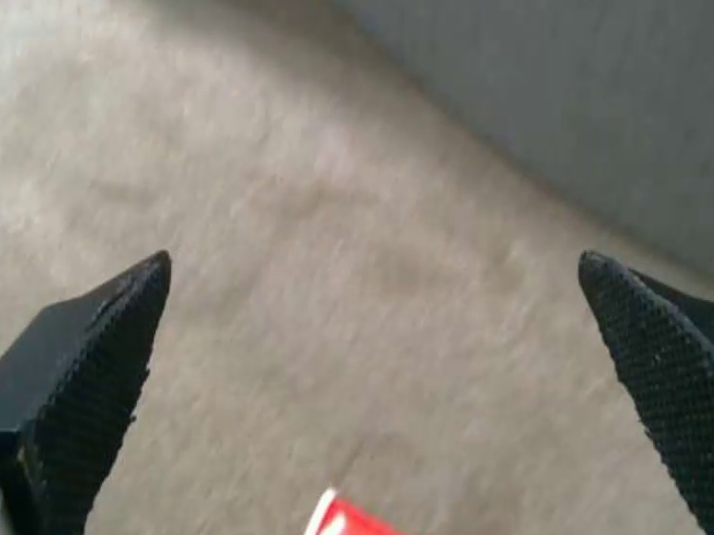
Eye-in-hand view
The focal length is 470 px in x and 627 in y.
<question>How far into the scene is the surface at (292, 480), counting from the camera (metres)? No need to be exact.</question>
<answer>About 0.30 metres</answer>
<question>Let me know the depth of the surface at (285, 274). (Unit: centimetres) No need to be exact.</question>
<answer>About 39 centimetres</answer>
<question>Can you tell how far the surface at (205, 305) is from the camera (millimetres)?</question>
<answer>About 371 millimetres</answer>
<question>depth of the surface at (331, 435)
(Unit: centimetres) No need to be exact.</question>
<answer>About 32 centimetres</answer>
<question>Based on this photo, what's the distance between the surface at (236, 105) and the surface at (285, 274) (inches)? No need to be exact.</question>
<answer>About 8 inches</answer>
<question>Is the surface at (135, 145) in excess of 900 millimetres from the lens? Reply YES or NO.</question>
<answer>NO</answer>
